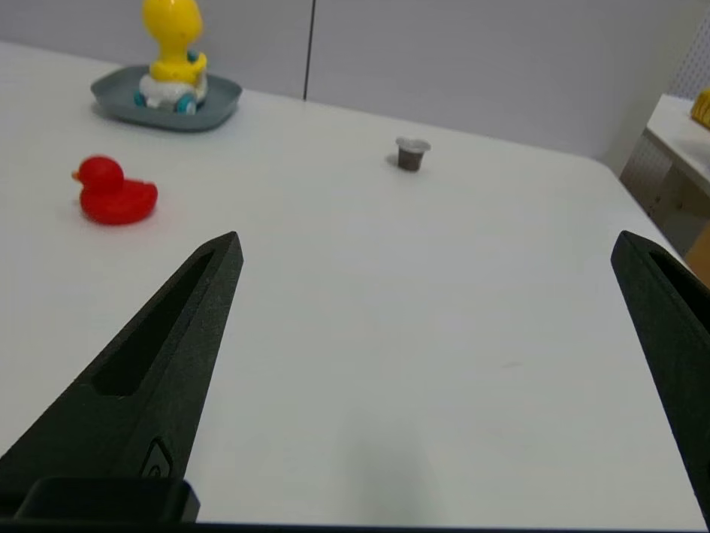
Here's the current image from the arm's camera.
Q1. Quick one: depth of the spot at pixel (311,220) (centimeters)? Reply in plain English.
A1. Relative to the camera, the spot at pixel (311,220) sits at a depth of 39.8 cm.

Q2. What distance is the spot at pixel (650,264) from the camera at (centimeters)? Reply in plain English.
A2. The image puts the spot at pixel (650,264) at a depth of 9.8 cm.

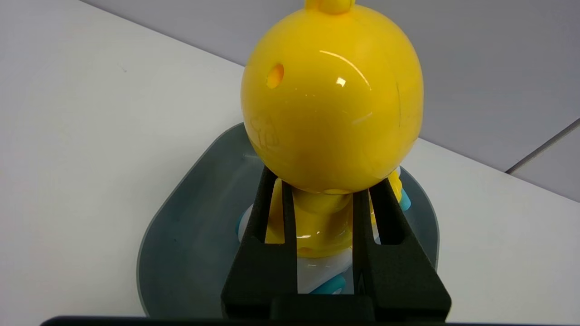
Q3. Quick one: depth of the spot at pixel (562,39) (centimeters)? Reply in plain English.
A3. Relative to the camera, the spot at pixel (562,39) sits at a depth of 15.2 cm.

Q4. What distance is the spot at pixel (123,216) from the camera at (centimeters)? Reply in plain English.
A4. The image puts the spot at pixel (123,216) at a depth of 16.6 cm.

